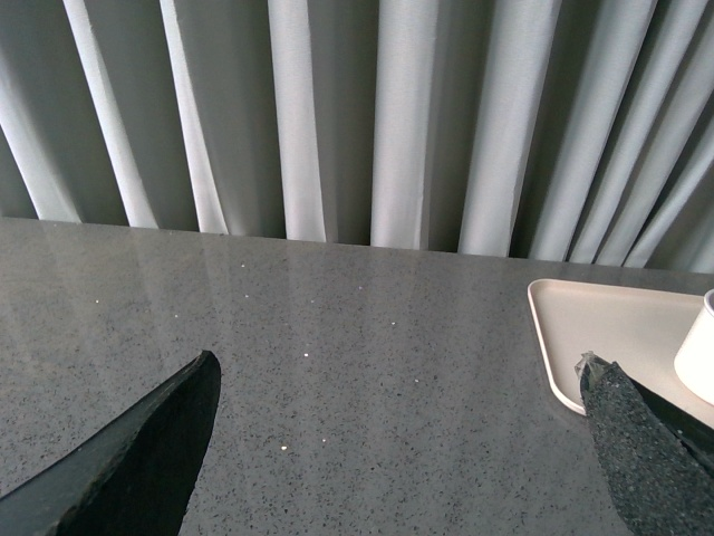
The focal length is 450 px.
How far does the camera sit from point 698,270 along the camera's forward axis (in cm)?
62.8

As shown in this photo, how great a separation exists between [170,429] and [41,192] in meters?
0.777

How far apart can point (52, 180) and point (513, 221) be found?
68.8cm

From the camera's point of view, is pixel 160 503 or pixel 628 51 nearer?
pixel 160 503

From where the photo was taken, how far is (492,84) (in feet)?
1.744

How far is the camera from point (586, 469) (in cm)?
35.3

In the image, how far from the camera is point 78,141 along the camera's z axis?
66.4 cm

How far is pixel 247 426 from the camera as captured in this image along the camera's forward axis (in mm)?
384

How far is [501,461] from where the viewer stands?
14.06 inches

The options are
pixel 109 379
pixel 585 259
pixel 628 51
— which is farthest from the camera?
pixel 585 259

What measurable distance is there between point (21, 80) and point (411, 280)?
22.93 inches

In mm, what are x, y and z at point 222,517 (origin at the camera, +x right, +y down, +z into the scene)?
(-95, 173, 314)

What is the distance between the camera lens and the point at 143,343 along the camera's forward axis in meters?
0.476

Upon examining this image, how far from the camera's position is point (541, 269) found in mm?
625

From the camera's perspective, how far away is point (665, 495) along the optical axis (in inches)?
2.92

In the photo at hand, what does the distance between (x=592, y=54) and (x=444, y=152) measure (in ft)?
0.647

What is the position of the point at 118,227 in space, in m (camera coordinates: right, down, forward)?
(-0.389, -0.078, 0.726)

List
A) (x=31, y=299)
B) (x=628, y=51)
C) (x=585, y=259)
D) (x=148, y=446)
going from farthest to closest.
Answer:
1. (x=585, y=259)
2. (x=31, y=299)
3. (x=628, y=51)
4. (x=148, y=446)

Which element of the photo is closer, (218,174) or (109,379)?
(109,379)

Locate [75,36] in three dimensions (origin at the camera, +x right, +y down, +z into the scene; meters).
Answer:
(-0.337, -0.286, 0.529)

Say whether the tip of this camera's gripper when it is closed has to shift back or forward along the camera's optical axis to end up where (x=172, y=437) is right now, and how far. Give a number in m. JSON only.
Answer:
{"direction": "back", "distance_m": 0.023}

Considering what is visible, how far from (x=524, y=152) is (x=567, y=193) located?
0.272 ft

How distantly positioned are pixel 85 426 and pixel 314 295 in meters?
0.275

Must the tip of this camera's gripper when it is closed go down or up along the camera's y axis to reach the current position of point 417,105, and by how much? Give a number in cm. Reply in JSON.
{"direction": "up", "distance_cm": 22.7}

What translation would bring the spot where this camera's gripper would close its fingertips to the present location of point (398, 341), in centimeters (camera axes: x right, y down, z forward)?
(3.8, 5.1, 38.3)

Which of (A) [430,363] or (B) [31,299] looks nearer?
(A) [430,363]

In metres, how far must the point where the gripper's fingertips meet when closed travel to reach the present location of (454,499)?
0.278
